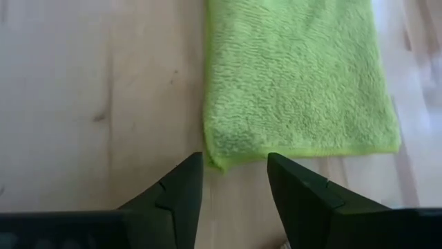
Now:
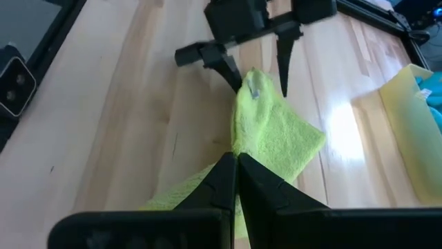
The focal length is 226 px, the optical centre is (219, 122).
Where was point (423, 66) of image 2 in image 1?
out of view
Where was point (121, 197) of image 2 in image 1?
out of view
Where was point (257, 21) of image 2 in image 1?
moved
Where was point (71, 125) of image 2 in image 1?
out of view
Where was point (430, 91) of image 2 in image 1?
out of view
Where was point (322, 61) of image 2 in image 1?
out of view
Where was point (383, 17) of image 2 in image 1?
out of view
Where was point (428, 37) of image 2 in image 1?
out of view
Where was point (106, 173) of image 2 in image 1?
out of view
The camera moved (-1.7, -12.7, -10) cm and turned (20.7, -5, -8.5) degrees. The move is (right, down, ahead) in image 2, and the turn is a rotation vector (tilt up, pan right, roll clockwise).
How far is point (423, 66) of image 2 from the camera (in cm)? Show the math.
Match in image 1: out of view, so can't triangulate
Depth: about 56.9 cm
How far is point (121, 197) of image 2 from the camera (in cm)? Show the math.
Match in image 1: out of view, so can't triangulate
Depth: about 21.5 cm
